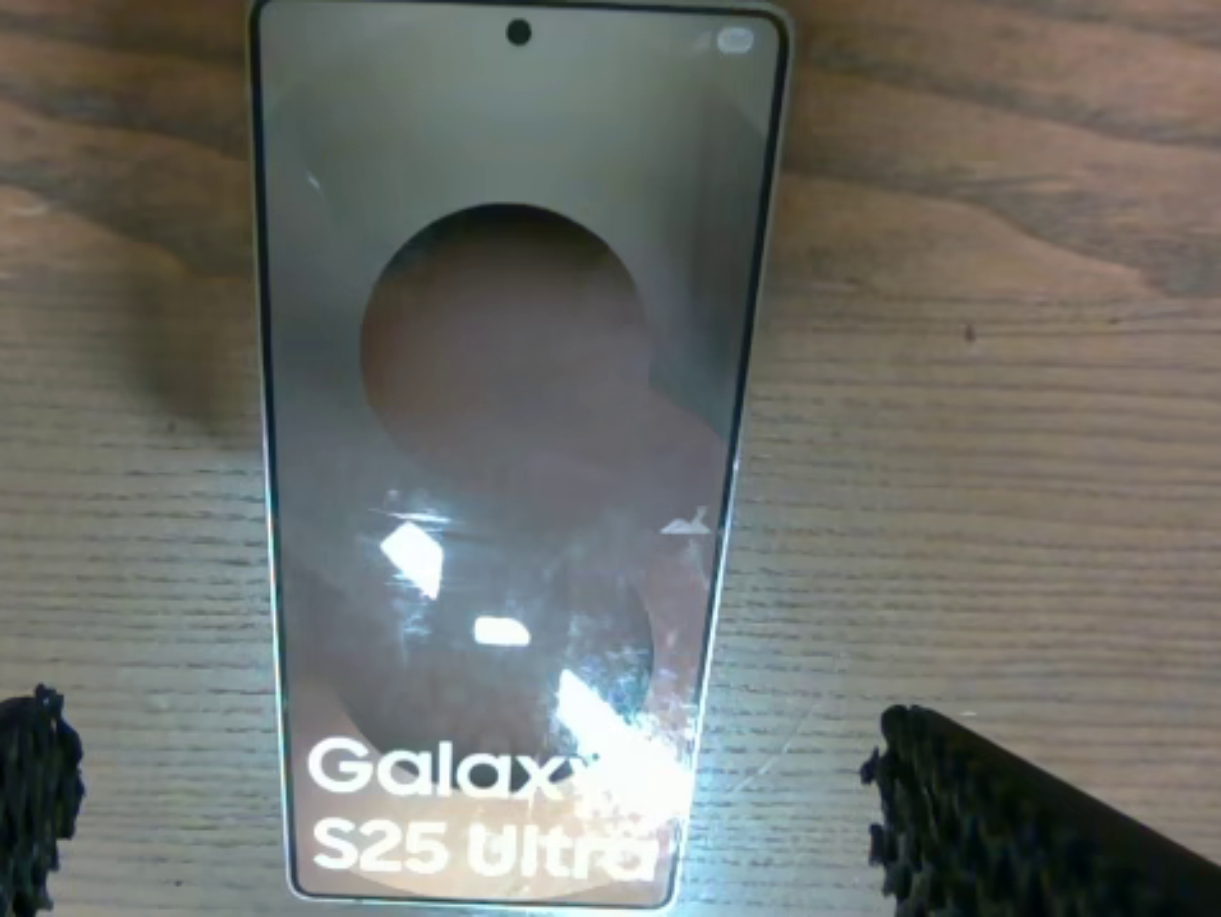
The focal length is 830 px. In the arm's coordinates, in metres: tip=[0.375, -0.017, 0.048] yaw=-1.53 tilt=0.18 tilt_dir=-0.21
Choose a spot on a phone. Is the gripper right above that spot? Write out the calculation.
Phone: at (512, 435)
Where the gripper would land: (473, 576)
Offset right in the picture ≈ 0.006 m
Offset up in the picture ≈ 0.025 m
Picture right, in the arm's axes = (cos(yaw), sin(yaw)) = (cos(-1.53), sin(-1.53)) = (0.041, -0.999)
Picture up, in the arm's axes = (-sin(yaw), cos(yaw)) = (0.999, 0.041)
Move = offset right × picture right + offset up × picture up = 0.006 × (0.041, -0.999) + 0.025 × (0.999, 0.041) = (0.025, -0.005) m
Target = tip + move = (0.375, -0.017) + (0.025, -0.005) = (0.400, -0.022) m
Length of the move = √(0.025² + (-0.005)²) = 0.025 m
Lined up (within 0.02 m)? 0.025 ≥ 0.02, so no
